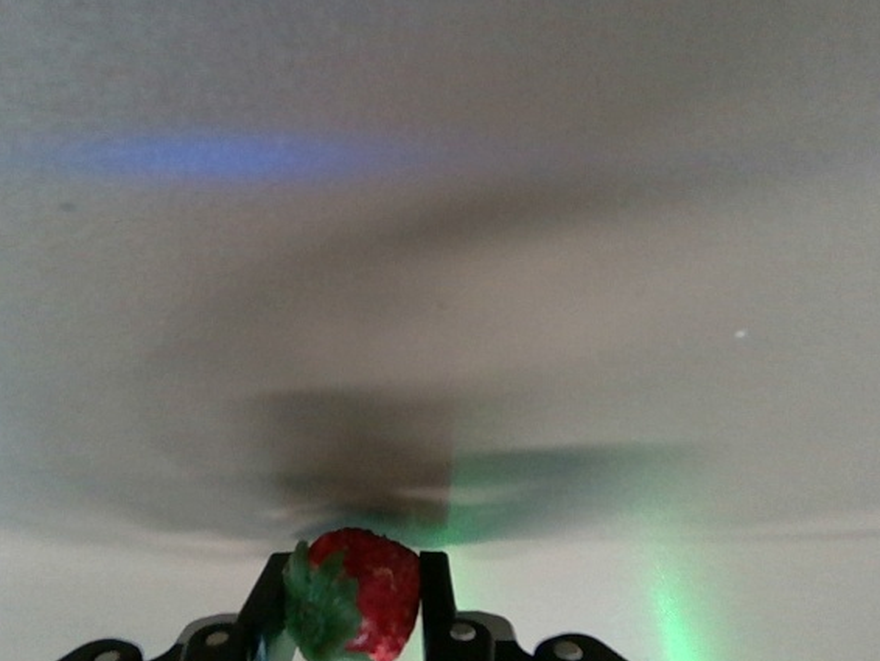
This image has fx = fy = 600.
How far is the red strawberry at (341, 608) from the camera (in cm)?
13.3
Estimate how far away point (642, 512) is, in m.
0.144
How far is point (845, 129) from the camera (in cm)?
6.3
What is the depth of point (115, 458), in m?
0.128
